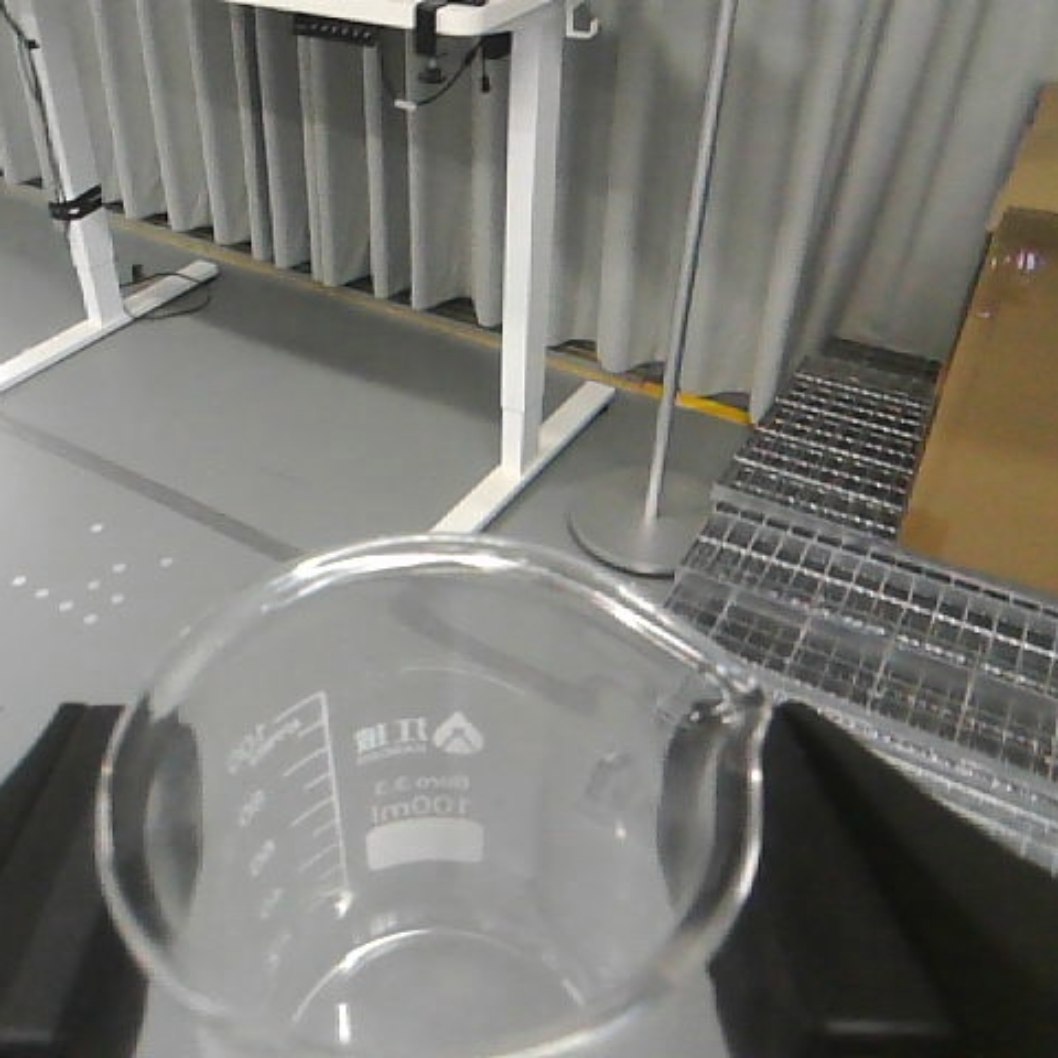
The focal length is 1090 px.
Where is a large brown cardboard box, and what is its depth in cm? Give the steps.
Location: (1026, 494)
Endpoints: (1020, 153), (1020, 583)
Span in the image = 583 - 153 = 430 px
True span ≈ 54.3 cm
Depth = focal length · true span / span in the image = 1090 · 54.3 / 430 = 137.6 cm
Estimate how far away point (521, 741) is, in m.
0.144
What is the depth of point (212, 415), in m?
2.133
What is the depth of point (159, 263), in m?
2.656
